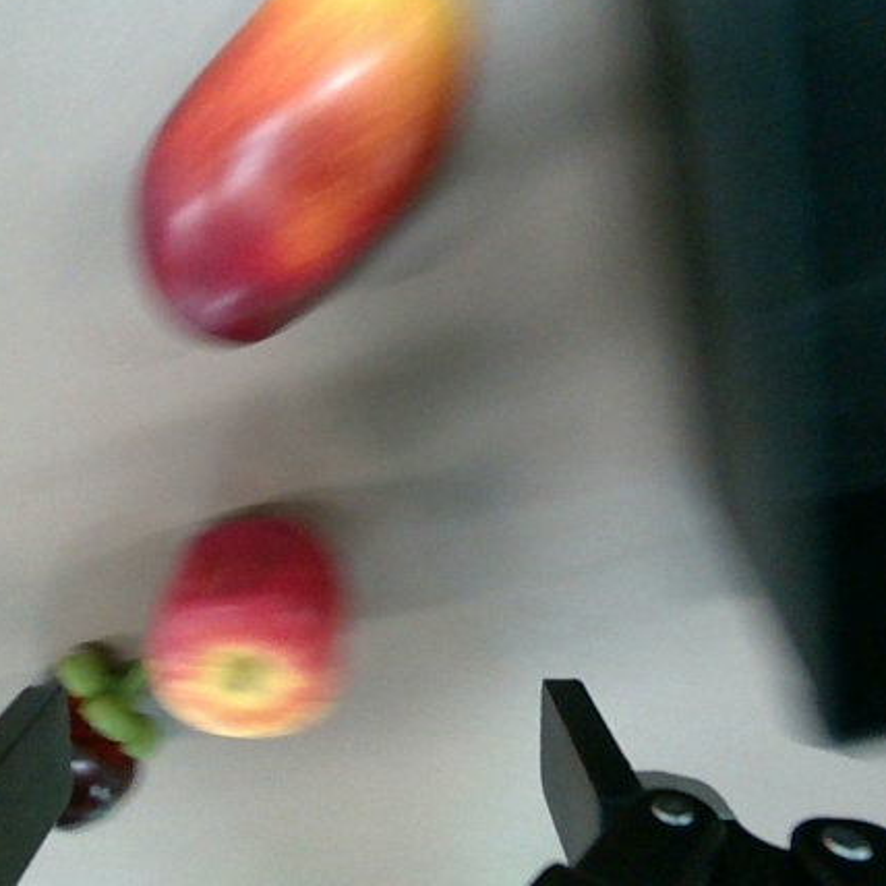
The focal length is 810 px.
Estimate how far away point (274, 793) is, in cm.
38.5
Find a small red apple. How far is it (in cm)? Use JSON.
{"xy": [245, 626], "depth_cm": 25.6}
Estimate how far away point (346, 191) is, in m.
0.199
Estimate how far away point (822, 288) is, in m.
0.265
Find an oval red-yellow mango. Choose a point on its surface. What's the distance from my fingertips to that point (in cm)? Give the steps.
Where the fingertips would meet: at (310, 701), depth ≈ 16.4 cm
Oval red-yellow mango: at (303, 129), depth ≈ 19.0 cm
Forward = object depth - fingertip depth = 19.0 - 16.4 = 2.6 cm
Right of the fingertips ≈ -0.3 cm
Down from the fingertips ≈ -12.6 cm
Straight-line distance = √(forward² + right² + down²) = √(2.6² + (-0.3)² + (-12.6)²) = 12.9 cm
